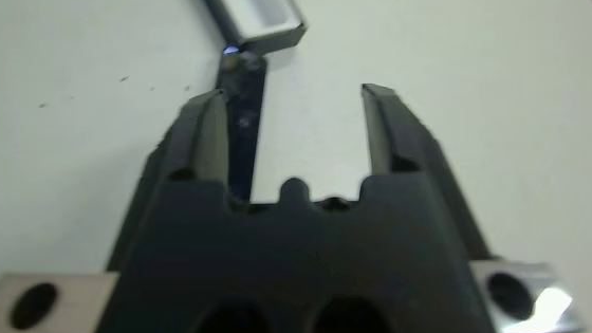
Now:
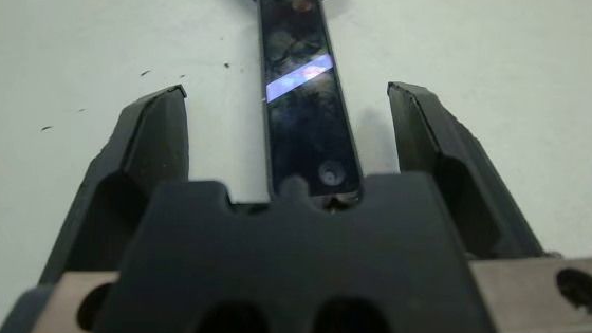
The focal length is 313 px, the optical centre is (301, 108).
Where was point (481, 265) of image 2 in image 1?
on the gripper
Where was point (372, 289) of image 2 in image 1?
on the gripper
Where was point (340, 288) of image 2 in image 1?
on the gripper
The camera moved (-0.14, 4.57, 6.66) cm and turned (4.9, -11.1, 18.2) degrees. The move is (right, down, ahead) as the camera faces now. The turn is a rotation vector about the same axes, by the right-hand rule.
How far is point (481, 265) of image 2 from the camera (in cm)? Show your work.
Same point in image 1: it moves with the camera, so can't triangulate
Depth by eye ≈ 5.0 cm
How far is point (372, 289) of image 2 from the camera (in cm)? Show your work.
Same point in image 1: it moves with the camera, so can't triangulate
Depth by eye ≈ 4.5 cm
